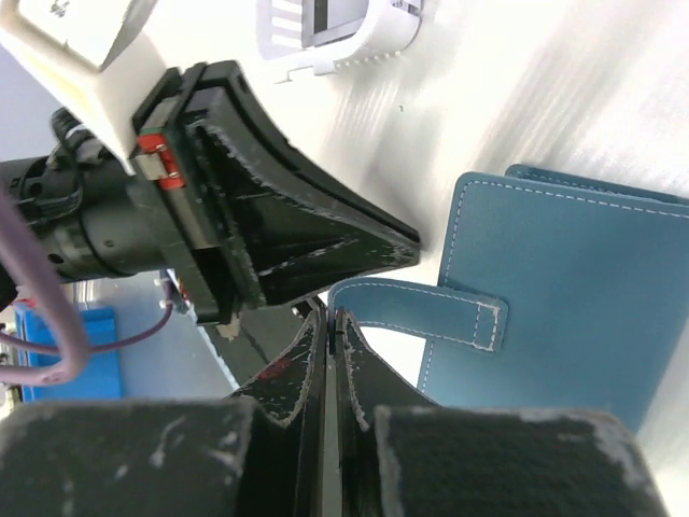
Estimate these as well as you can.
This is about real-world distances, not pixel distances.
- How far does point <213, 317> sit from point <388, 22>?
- About 0.146m
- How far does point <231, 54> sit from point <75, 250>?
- About 0.227m
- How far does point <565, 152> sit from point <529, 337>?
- About 0.073m
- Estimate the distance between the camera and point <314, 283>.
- About 0.203m
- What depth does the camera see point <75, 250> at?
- About 0.168m
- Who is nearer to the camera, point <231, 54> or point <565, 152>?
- Point <565, 152>
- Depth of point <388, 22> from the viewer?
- About 0.179m
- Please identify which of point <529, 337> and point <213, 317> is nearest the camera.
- Point <529, 337>
